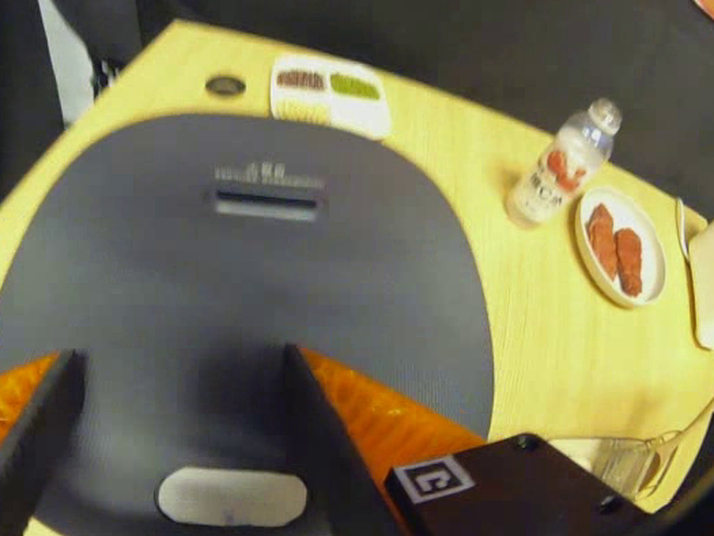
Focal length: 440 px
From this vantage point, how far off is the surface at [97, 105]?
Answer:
47cm.
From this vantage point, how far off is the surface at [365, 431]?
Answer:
12cm.
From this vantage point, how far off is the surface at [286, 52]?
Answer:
63cm.
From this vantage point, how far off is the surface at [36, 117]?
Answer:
88cm.
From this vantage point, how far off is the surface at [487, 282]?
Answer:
48cm.
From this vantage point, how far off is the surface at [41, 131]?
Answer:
95cm.
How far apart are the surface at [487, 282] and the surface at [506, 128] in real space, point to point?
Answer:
Estimated: 33cm.
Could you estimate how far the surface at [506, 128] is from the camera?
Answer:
Somewhere near 65cm.
